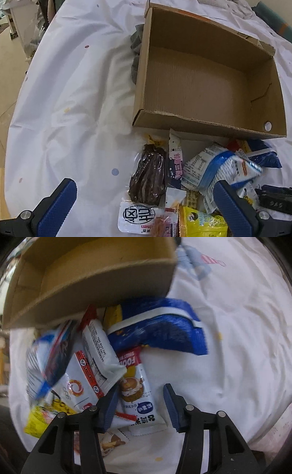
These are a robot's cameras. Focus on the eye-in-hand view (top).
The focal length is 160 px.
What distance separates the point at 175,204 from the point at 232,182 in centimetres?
8.6

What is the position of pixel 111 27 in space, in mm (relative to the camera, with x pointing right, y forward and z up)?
(-95, 402, 264)

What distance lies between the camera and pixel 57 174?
7.76 inches

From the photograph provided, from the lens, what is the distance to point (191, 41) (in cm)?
28.5

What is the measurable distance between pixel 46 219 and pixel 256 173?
0.252 metres

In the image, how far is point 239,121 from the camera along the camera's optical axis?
311 millimetres

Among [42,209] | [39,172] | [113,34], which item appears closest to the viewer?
[42,209]

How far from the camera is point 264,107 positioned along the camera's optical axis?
0.286 metres

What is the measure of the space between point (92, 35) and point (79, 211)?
0.382 metres

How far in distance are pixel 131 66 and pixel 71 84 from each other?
0.423 ft

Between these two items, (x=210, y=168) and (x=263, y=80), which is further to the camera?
(x=263, y=80)

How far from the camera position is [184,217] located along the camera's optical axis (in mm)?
177

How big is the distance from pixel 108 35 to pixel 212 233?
45.4 cm

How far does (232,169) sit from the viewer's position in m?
0.189

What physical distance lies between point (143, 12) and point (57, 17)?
0.937 feet

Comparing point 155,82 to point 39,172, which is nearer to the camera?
point 39,172

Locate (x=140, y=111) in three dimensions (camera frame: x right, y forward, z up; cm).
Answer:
(-0.6, 18.0, 0.7)

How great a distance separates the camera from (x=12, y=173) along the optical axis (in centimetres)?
18.4

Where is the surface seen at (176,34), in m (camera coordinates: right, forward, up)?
(0.058, 0.272, 0.161)

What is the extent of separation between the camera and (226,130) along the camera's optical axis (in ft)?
0.705

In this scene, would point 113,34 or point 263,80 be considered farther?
point 113,34

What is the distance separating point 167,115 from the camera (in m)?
0.179

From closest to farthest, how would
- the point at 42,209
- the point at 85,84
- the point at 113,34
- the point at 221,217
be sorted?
1. the point at 42,209
2. the point at 221,217
3. the point at 85,84
4. the point at 113,34
